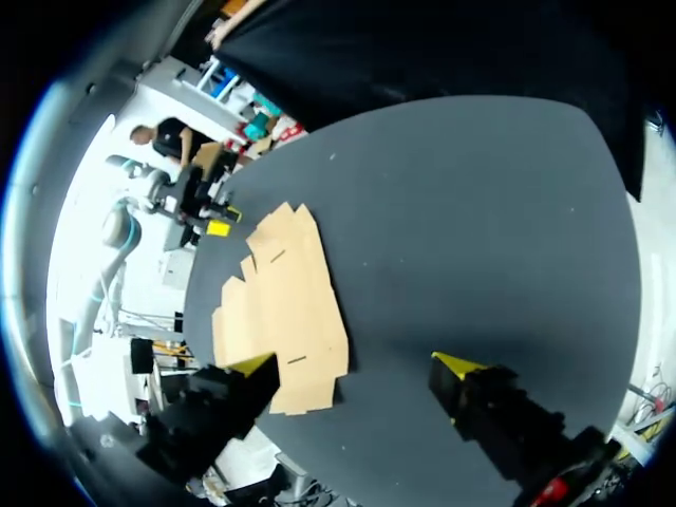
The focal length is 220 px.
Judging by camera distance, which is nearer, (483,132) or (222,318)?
(483,132)

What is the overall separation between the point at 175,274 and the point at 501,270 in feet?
10.09

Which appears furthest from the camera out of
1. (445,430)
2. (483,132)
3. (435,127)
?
(435,127)

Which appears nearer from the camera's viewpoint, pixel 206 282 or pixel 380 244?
pixel 380 244

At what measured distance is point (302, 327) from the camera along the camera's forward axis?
0.32m

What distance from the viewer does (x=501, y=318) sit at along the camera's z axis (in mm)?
187

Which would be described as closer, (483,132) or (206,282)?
(483,132)

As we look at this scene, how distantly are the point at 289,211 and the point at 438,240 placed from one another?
297mm

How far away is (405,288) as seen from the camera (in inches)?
10.03

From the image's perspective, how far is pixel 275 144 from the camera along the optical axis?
7.575ft

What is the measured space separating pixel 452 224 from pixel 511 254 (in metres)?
0.08

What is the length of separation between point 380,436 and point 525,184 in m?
0.36

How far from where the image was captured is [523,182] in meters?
0.20

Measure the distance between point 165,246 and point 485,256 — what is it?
94.94 inches

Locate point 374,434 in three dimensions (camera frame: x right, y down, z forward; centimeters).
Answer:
(2.6, 20.4, 22.1)

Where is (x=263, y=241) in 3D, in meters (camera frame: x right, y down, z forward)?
(-0.192, -0.064, 0.444)

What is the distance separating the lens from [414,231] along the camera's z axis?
26.6cm

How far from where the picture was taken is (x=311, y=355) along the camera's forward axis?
0.987 ft

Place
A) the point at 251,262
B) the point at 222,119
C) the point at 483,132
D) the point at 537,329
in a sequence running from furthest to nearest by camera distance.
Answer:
1. the point at 222,119
2. the point at 251,262
3. the point at 483,132
4. the point at 537,329

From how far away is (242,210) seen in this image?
56.6cm

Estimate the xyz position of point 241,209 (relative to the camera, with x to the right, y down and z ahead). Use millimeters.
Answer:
(-329, -181, 572)

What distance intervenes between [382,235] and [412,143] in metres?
0.17

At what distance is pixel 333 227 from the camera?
0.34 meters
